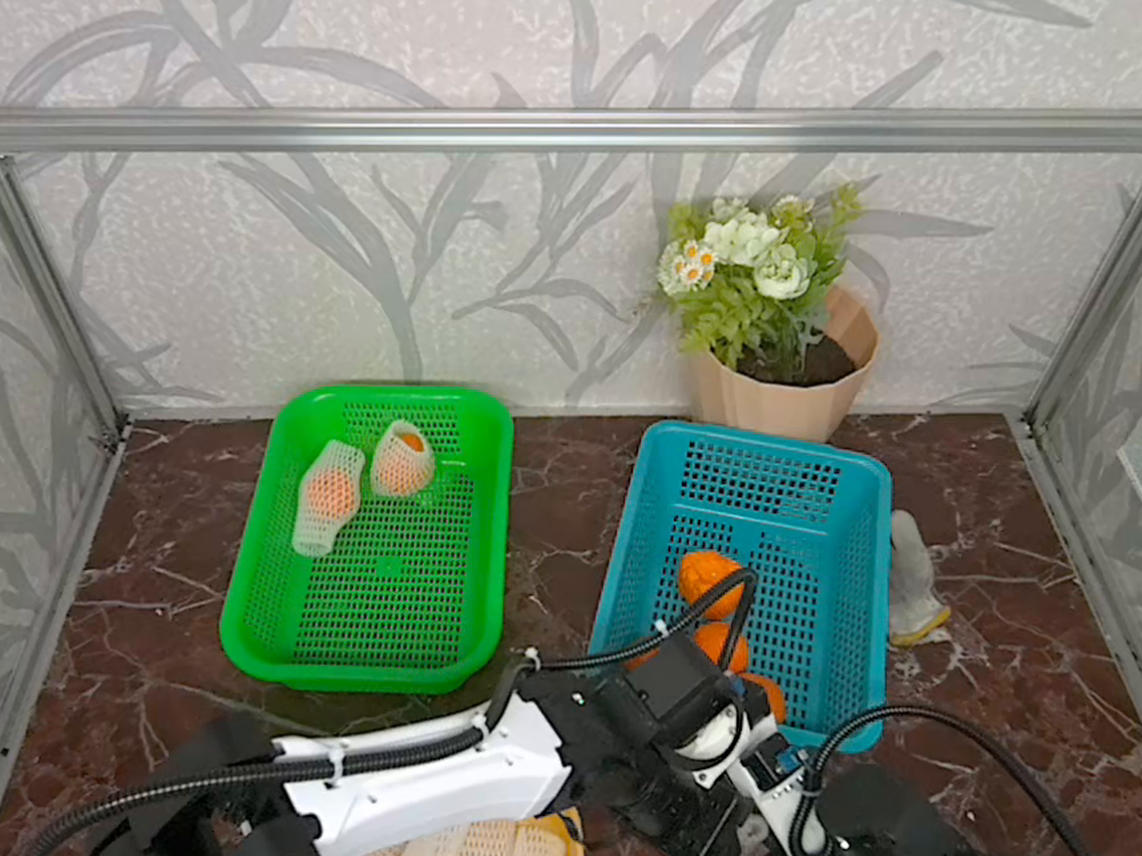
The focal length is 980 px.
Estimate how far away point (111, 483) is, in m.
1.17
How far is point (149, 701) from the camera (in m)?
0.98
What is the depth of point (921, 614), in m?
1.04
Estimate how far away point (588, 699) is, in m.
0.63
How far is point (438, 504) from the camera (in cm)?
113.2
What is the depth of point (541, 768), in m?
0.57
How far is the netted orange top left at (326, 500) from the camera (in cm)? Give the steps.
Endpoints: (312, 558), (341, 443)
True span ≈ 13.2 cm
Span in the image = √((341 - 312)² + (558 - 443)²) = 119 px
Distance = focal length × true span / span in the image = 980 × 13.2 / 119 = 108.7 cm
